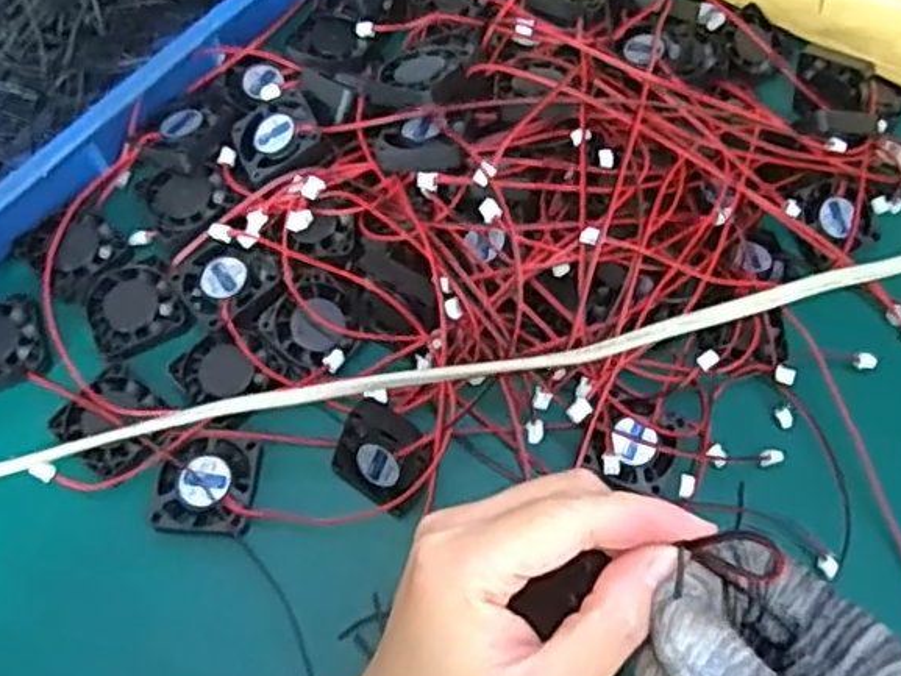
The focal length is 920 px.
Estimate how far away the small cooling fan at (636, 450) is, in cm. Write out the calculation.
Opposite edges: (655, 399), (609, 484)
Actual size ≈ 4.2 cm
Apparent size = √((655 - 609)² + (484 - 399)²) = 97 px
Depth = focal length · actual size / apparent size = 920 · 4.2 / 97 = 39.8 cm
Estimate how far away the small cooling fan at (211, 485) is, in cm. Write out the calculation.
Opposite edges: (154, 488), (256, 488)
Actual size ≈ 4.2 cm
Apparent size = 256 - 154 = 102 px
Depth = focal length · actual size / apparent size = 920 · 4.2 / 102 = 37.9 cm
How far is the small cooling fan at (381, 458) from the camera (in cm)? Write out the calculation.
Opposite edges: (343, 423), (421, 478)
Actual size ≈ 3.9 cm
Apparent size = √((421 - 343)² + (478 - 423)²) = 95 px
Depth = focal length · actual size / apparent size = 920 · 3.9 / 95 = 37.8 cm
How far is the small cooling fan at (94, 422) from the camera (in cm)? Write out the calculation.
Opposite edges: (148, 386), (79, 457)
Actual size ≈ 4.2 cm
Apparent size = √((148 - 79)² + (457 - 386)²) = 99 px
Depth = focal length · actual size / apparent size = 920 · 4.2 / 99 = 39.0 cm
